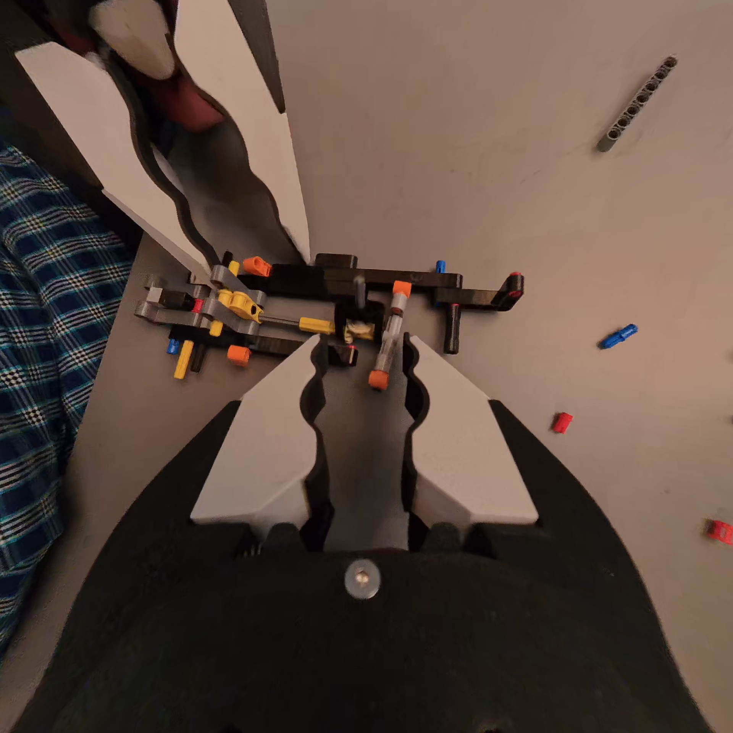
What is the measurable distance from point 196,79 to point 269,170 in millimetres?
36

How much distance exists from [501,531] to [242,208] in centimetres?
20.3

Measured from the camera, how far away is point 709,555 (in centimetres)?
14.0

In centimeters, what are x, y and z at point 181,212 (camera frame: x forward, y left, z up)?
(13.6, 8.2, 6.8)

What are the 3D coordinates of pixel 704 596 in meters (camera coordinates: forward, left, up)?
(0.138, -0.152, -0.103)

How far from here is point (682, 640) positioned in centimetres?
13.7

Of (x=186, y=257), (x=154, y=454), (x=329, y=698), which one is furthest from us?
(x=154, y=454)

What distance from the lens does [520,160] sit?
0.170 metres

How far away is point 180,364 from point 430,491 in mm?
150

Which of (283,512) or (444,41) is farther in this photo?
(444,41)

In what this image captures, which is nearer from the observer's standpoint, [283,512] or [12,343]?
[283,512]

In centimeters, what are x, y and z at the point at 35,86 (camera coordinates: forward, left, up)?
(10.6, 11.4, 9.6)

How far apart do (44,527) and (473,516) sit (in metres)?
0.184

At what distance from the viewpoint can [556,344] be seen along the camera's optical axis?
0.158 m

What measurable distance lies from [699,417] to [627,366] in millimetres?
39

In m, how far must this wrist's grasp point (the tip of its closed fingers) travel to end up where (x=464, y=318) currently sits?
0.054

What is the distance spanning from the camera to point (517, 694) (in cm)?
3.9

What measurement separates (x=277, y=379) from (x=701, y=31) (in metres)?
0.292

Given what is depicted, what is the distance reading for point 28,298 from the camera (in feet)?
0.577

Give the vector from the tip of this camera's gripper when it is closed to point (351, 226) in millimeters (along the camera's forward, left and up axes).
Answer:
(23, 9, 65)

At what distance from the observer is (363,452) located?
0.160 metres

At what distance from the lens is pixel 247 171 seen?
18.6 centimetres

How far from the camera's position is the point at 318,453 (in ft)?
0.248

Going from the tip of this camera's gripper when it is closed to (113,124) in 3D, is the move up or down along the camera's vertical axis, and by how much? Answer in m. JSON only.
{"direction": "up", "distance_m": 0.076}

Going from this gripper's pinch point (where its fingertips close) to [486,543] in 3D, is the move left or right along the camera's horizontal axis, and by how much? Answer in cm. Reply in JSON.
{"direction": "right", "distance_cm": 2.3}

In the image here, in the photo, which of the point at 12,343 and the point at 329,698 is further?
the point at 12,343

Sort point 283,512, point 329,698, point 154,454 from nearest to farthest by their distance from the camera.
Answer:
point 329,698, point 283,512, point 154,454
